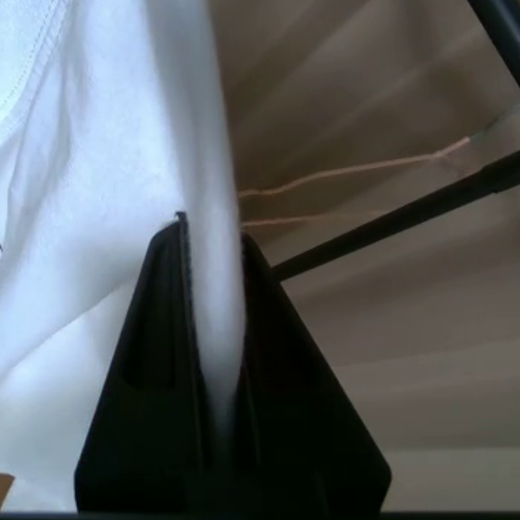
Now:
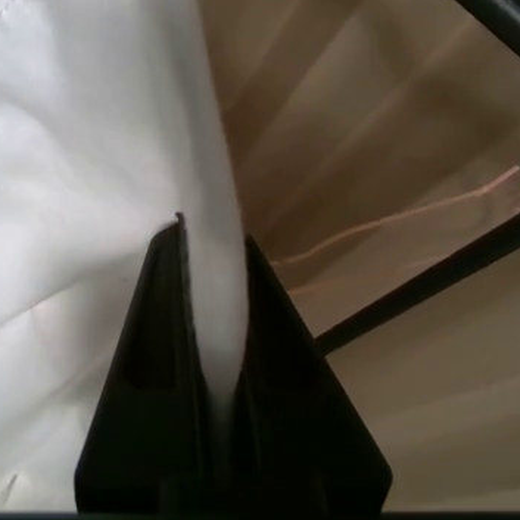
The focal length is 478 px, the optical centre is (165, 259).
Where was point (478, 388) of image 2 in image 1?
[410, 361]
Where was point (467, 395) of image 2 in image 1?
[399, 366]
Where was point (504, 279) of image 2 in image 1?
[456, 265]
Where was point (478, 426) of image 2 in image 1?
[401, 396]
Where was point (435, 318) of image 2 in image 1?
[389, 290]
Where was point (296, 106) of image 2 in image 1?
[318, 64]
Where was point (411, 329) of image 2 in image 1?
[367, 296]
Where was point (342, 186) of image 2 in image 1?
[340, 149]
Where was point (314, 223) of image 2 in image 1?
[308, 179]
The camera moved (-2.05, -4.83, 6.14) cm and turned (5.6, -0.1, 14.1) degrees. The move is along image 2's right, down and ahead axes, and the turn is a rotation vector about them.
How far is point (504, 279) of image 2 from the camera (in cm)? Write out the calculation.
Match in image 1: (456, 265)
Lens distortion: too large to triangulate
Depth by eye ~ 54.8 cm
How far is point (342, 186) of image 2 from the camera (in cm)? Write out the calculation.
Match in image 1: (340, 149)
Lens distortion: small
Corrected for the turn = (340, 149) rotated by (-5.6, 0.1, -14.1) degrees = (311, 158)
Disparity in x = 311 - 342 = -31 px
Pixels from centre = 311 - 165 = 146 px
Depth = (focal length * move right - pixels from centre * move ahead) / disparity = (478 * (-2.05) - 146 * 6.14) / (-31) = (-979.9 - 896.44) / (-31) = -1876.34 / (-31) = 60.5 cm
